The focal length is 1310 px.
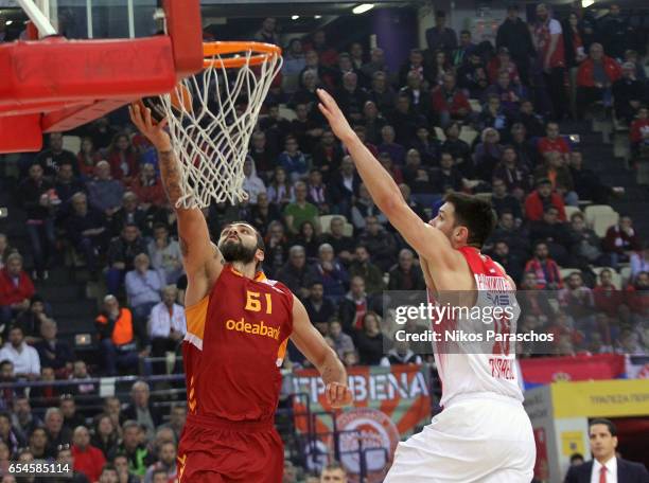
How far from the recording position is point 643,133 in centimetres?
2069

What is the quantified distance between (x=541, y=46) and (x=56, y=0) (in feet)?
53.7

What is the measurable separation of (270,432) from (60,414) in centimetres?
642

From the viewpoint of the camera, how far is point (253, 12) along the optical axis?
72.6 feet

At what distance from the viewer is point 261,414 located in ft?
22.1

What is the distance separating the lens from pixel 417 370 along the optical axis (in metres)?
13.8

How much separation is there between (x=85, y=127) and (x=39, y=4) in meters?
12.1

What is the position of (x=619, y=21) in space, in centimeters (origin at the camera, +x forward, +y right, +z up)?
(2233, 502, 374)

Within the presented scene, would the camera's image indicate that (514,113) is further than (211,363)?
Yes

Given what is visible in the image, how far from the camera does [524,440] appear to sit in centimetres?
623

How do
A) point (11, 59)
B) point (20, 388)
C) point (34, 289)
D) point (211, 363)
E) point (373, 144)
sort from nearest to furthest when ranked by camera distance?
point (11, 59), point (211, 363), point (20, 388), point (34, 289), point (373, 144)

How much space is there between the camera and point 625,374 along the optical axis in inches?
540

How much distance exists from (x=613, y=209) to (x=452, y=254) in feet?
46.0

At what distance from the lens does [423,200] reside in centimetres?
1792

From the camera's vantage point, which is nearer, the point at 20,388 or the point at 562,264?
the point at 20,388

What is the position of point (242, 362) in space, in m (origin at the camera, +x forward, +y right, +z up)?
(6.66, -0.42, -0.62)

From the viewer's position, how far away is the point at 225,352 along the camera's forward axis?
6.66 m

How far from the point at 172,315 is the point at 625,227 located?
696 cm

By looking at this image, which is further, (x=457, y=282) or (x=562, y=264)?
(x=562, y=264)

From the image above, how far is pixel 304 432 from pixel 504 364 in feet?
23.6

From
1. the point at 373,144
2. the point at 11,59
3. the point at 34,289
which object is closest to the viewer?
the point at 11,59

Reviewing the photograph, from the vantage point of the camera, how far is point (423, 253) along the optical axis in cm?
629

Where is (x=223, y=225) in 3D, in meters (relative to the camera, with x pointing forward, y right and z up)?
(16.48, -1.27, 0.21)
